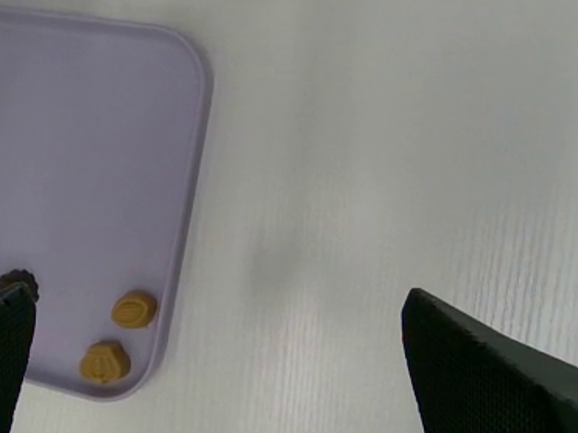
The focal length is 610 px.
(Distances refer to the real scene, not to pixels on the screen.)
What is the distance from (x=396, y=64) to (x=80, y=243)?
0.683ft

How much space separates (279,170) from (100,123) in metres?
0.112

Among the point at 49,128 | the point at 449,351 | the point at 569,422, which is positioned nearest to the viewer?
the point at 569,422

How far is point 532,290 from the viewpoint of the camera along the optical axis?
0.327 metres

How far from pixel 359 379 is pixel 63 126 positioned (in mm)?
227

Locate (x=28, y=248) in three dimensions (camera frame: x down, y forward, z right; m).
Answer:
(0.020, 0.360, -0.160)

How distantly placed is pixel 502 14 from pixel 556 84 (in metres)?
0.046

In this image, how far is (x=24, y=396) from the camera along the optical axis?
361 millimetres

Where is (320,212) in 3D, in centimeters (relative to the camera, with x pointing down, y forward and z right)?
(-0.2, 34.1, 1.6)

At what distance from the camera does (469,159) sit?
1.090 ft

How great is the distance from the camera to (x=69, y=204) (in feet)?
1.172

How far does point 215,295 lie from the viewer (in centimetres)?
34.7

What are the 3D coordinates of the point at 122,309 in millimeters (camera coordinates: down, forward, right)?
(52, 336, -94)

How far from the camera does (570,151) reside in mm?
326

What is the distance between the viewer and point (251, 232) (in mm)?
345

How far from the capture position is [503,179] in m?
0.330

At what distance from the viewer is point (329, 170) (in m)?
0.341

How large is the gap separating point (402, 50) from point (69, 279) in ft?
0.762

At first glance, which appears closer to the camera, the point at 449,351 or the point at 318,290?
the point at 449,351

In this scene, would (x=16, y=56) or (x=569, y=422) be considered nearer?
(x=569, y=422)

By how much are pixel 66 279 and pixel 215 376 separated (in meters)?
0.107

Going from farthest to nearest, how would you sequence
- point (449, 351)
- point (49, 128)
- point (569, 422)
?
point (49, 128) > point (449, 351) > point (569, 422)

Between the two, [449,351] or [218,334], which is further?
[218,334]
